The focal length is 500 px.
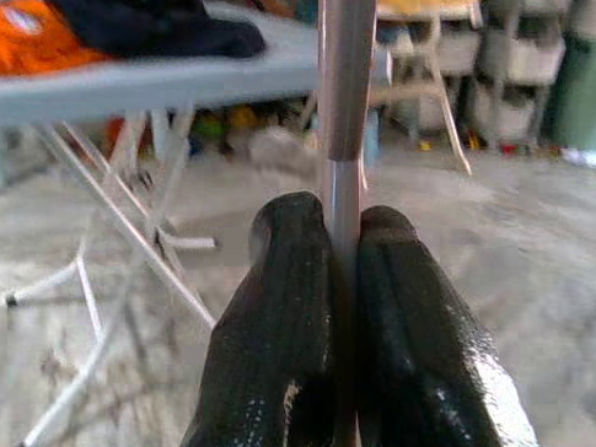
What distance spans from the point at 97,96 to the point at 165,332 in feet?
2.59

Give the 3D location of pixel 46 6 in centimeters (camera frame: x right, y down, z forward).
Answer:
(-32.9, -28.3, 62.9)

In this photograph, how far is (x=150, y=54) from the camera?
0.67m

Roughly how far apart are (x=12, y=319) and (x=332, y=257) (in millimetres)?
1410

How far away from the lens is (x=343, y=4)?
71 millimetres

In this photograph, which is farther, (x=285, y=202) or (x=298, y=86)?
(x=298, y=86)

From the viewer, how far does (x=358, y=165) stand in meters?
0.08

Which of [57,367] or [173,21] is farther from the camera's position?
[57,367]

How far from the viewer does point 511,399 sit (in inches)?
2.47

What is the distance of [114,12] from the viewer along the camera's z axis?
2.005ft

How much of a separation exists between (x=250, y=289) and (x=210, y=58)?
0.68 m

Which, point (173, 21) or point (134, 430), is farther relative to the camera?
point (134, 430)

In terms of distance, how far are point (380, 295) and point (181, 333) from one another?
1.24 metres

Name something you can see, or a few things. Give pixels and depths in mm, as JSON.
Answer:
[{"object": "bar", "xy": [348, 59], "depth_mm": 74}]

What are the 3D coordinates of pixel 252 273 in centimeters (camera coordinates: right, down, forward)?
(-0.7, 0.7, 7.3)

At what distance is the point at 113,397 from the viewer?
1.08 metres

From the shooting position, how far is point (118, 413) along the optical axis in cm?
104.5

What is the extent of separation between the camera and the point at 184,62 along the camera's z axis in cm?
66.8
